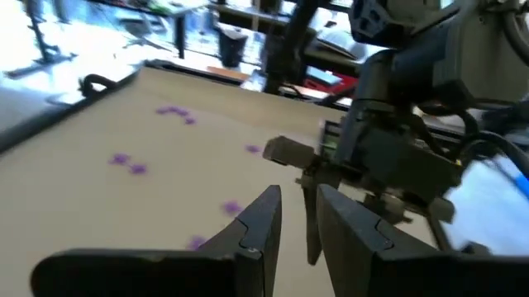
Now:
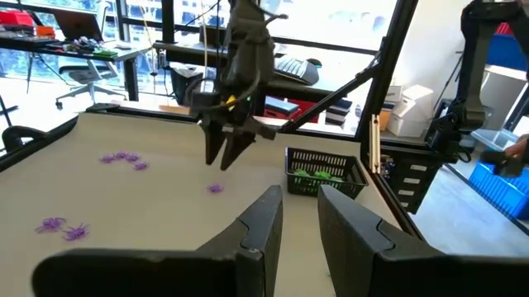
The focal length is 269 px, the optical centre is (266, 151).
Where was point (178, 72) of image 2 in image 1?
[225, 33]
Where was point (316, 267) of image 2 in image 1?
hidden
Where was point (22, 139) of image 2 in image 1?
[96, 86]
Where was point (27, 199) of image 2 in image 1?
[101, 136]
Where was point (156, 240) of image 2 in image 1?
[201, 184]
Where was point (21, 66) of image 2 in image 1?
[82, 14]
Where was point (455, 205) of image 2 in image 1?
[493, 203]
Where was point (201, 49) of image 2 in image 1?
[252, 13]
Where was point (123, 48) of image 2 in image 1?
[176, 5]
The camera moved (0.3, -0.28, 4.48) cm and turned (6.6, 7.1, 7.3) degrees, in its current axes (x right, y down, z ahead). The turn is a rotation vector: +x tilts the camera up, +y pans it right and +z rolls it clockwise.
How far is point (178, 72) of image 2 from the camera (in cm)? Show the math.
Match in image 1: (225, 33)
Lens distortion: small
With the camera's turn undone = (225, 33) rotated by (-6.6, -7.1, -7.3) degrees = (180, 73)
Shift in x = 180 − 178 = 2 px, too small to triangulate
Depth by eye ≈ 319.7 cm
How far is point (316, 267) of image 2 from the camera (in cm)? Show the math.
Match in image 1: hidden, so can't triangulate
Depth by eye ≈ 37.8 cm
